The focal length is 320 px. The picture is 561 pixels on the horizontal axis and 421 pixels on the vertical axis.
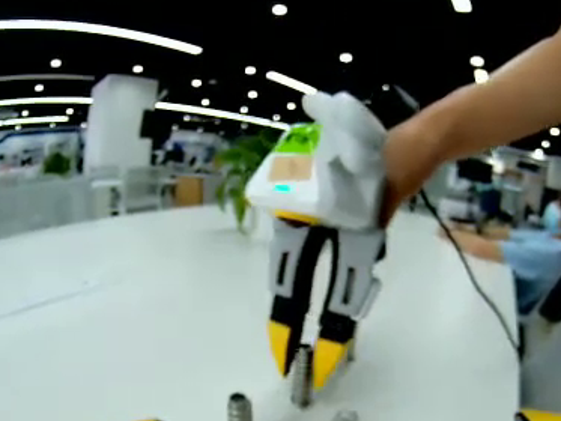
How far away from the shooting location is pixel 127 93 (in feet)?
15.691

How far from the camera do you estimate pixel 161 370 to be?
10.35 inches

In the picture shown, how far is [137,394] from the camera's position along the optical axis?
0.732 ft

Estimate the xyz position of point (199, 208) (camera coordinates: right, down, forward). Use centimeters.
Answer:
(-33.5, -1.7, 129.2)

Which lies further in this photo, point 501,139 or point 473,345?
point 473,345

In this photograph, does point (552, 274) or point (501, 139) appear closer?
point (501, 139)

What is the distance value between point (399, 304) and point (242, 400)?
359 millimetres

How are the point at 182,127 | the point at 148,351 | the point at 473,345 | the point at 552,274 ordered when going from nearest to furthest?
the point at 148,351
the point at 473,345
the point at 552,274
the point at 182,127

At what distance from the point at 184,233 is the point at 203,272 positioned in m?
0.323

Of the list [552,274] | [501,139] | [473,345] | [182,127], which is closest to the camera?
[501,139]

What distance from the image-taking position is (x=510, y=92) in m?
0.198

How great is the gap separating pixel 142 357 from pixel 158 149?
19.540 feet

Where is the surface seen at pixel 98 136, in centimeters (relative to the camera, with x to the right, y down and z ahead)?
(-300.9, -134.2, 456.5)

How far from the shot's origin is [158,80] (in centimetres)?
523.0

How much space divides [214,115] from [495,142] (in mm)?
6317

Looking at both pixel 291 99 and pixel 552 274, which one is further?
pixel 291 99

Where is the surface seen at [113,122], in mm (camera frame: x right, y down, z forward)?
(-2785, -1556, 4661)

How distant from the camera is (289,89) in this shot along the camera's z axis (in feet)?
19.545

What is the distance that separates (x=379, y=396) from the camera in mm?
238

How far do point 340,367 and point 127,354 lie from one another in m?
0.225

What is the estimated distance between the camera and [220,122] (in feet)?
20.307

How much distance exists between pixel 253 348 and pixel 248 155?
544mm

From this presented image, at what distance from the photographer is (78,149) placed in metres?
5.127
